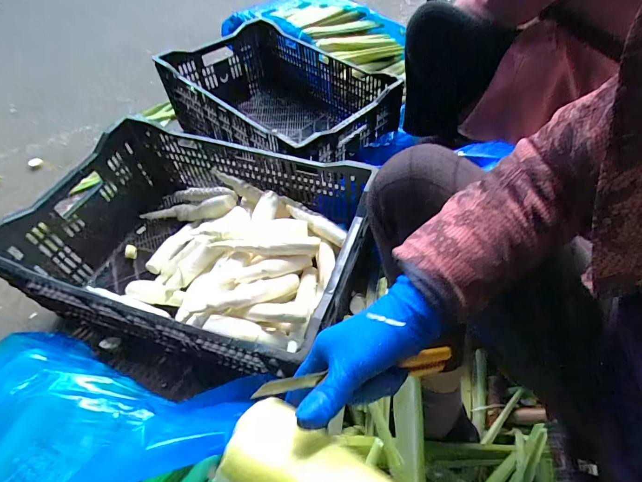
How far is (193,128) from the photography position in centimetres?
111.1

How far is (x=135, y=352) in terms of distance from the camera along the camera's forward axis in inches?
29.44

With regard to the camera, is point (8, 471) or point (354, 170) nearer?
point (8, 471)

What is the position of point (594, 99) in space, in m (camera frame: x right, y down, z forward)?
(0.219, -0.113, 0.268)

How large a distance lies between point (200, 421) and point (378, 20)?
3.708ft

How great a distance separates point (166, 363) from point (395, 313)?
23.51 inches

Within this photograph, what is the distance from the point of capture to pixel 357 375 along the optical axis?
276 millimetres

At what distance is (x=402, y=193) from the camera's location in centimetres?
40.2

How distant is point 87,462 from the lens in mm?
442

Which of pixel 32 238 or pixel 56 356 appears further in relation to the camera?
pixel 32 238

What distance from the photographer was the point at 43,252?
74.0 centimetres

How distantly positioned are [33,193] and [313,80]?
83.6 centimetres

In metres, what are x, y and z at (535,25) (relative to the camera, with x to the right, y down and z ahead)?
(0.426, -0.427, 0.679)

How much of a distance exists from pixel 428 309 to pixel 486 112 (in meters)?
0.705

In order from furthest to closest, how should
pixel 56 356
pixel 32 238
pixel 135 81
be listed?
pixel 135 81 > pixel 32 238 > pixel 56 356

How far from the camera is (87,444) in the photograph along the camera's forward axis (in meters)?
0.468

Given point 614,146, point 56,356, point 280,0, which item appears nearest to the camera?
point 614,146

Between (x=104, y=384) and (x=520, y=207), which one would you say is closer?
(x=520, y=207)

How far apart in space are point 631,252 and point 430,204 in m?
0.227

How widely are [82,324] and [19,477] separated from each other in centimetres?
37.2

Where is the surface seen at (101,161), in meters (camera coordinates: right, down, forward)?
(-0.447, -0.164, 0.806)

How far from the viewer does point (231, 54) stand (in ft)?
3.605

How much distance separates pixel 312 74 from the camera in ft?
3.478
